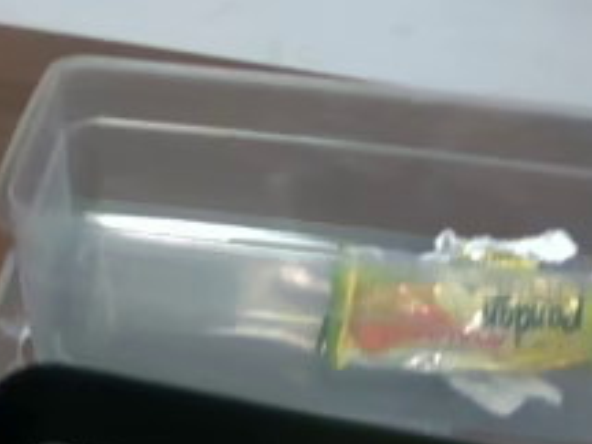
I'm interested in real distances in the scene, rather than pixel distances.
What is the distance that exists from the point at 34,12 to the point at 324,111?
31.8 cm

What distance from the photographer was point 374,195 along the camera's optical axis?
1.474ft

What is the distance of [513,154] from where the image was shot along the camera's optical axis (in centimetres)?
43.5

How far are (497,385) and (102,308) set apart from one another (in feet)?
0.547

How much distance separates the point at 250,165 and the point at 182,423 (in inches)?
5.65

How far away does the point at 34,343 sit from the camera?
1.221 ft

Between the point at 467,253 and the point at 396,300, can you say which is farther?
the point at 467,253

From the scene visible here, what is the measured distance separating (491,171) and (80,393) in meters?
0.217

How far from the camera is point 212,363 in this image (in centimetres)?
35.6

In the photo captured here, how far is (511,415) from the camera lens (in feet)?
1.297

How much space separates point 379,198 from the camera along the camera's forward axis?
0.450m

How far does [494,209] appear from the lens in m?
0.447

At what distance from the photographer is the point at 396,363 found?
37.4cm

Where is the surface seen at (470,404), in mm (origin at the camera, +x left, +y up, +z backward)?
(-71, -77, -391)

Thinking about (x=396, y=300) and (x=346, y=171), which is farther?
(x=346, y=171)

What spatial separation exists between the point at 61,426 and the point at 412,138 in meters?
0.208

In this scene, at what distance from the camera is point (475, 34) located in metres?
0.629

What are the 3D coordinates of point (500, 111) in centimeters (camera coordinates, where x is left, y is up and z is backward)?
(-9.2, 5.1, -43.1)

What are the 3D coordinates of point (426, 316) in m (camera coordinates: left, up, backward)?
(-0.049, -0.037, -0.363)

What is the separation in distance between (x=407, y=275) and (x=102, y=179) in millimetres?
181

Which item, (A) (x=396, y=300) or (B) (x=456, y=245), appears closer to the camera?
(A) (x=396, y=300)
